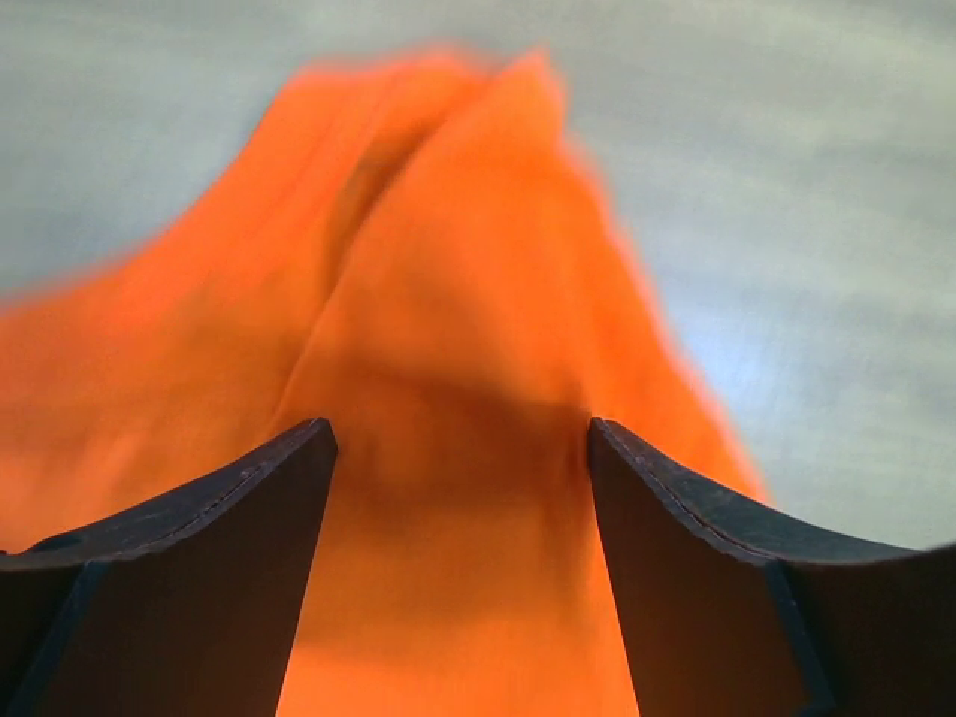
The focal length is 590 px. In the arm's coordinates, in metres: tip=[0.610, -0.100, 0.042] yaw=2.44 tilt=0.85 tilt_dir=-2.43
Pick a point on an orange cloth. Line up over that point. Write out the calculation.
Orange cloth: pixel (404, 272)
Going straight down, the gripper lands at: (456, 427)
Offset right in the image ≈ -0.014 m
Offset up in the image ≈ 0.041 m
Image right, in the arm's axes = (cos(yaw), sin(yaw)) = (cos(2.44), sin(2.44)) = (-0.764, 0.645)
Image up, in the arm's axes = (-sin(yaw), cos(yaw)) = (-0.645, -0.764)
Move = offset right × image right + offset up × image up = -0.014 × (-0.764, 0.645) + 0.041 × (-0.645, -0.764) = (-0.016, -0.040) m
Goal = tip + move = (0.610, -0.100) + (-0.016, -0.040) = (0.594, -0.140) m
Distance to move = √((-0.016)² + (-0.040)²) = 0.043 m
Lined up to begin with (within 0.02 m)? 0.043 ≥ 0.02, so no
